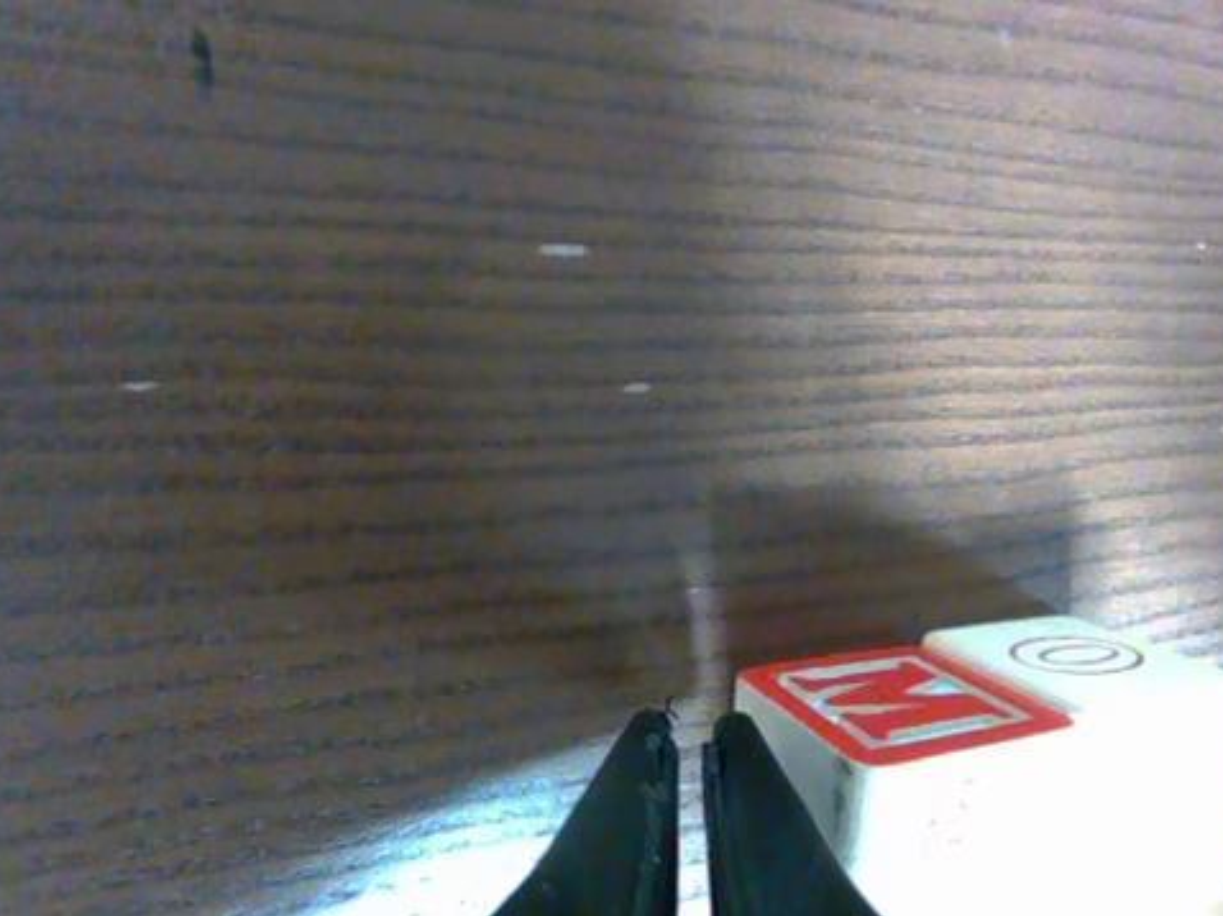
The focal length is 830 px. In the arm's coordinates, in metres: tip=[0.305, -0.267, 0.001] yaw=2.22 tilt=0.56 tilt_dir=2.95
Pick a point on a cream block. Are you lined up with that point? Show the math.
Cream block: pixel (994, 745)
Where the gripper would land: (647, 720)
Offset right in the picture: about 0.026 m
Offset up in the picture: about 0.006 m, after correcting for the viewing angle (in raw pixels, the point is below the landing spot)
Picture right, in the arm's axes = (cos(yaw), sin(yaw)) = (cos(2.22), sin(2.22)) = (-0.605, 0.797)
Picture up, in the arm's axes = (-sin(yaw), cos(yaw)) = (-0.797, -0.605)
Move = offset right * picture right + offset up * picture up = 0.026 * (-0.605, 0.797) + 0.006 * (-0.797, -0.605) = (-0.021, 0.017) m
Target = tip + move = (0.305, -0.267) + (-0.021, 0.017) = (0.284, -0.250) m
Length of the move = sqrt((-0.021)^2 + 0.017^2) = 0.027 m
Lined up (within 0.02 m)? 0.027 >= 0.02, so no
